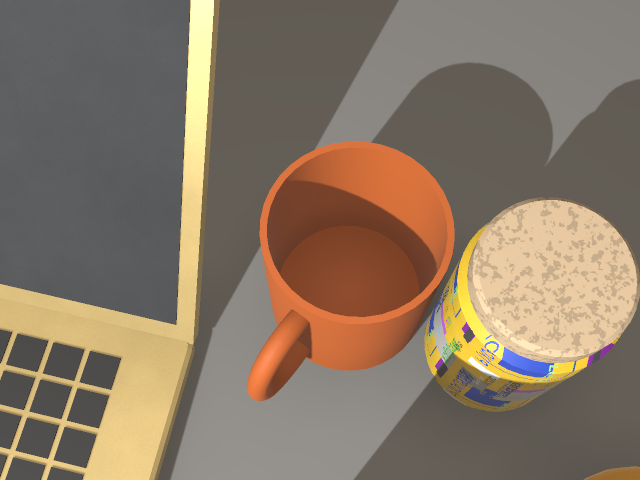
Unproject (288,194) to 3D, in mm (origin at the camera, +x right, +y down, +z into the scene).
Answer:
(-14, -20, 365)

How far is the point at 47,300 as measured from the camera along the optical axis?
41.1cm

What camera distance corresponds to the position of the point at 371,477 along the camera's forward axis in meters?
0.401

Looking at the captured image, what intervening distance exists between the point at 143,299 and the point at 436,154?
0.594 ft

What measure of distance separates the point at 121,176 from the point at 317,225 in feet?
0.374

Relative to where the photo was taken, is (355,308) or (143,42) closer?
(143,42)

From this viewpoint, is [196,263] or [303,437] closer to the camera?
[196,263]

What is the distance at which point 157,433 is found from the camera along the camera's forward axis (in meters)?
0.393

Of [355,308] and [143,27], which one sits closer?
[143,27]

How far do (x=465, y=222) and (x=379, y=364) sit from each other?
92mm

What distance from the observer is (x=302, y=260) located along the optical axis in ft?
1.426

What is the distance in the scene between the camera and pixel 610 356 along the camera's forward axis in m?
0.422

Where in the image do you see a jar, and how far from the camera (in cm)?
(531, 304), 29.9 cm

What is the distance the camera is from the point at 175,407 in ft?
1.313

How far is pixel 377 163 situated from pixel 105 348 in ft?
0.540

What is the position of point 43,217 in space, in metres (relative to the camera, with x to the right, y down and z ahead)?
(-0.128, -0.010, 0.380)

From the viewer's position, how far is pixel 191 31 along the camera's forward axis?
0.314m

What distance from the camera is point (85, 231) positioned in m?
0.380
